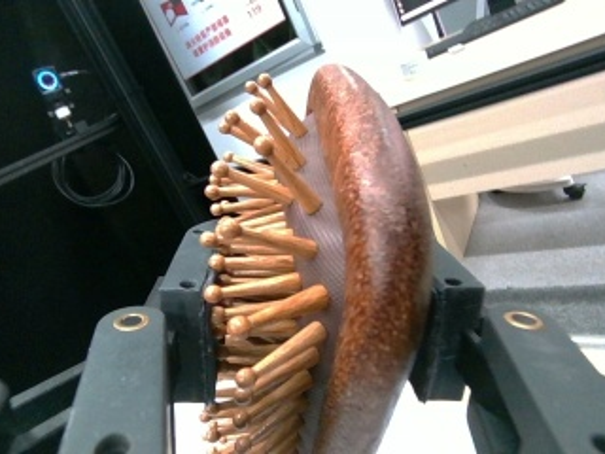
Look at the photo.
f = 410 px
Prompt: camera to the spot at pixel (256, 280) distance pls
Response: About 9.0 centimeters.

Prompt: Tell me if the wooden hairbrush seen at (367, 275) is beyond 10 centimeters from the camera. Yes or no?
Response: No.

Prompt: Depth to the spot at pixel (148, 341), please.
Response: About 6.8 centimeters.

